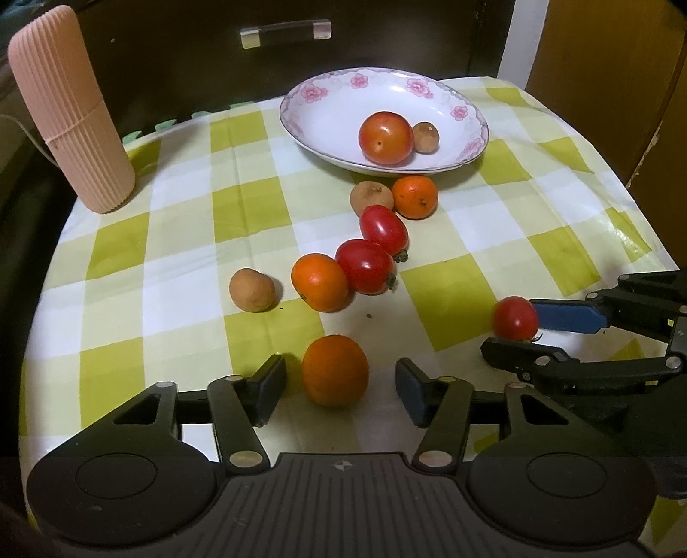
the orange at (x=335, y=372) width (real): 0.031 metres
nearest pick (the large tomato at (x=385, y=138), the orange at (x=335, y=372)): The orange
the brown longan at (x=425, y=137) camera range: 0.240 metres
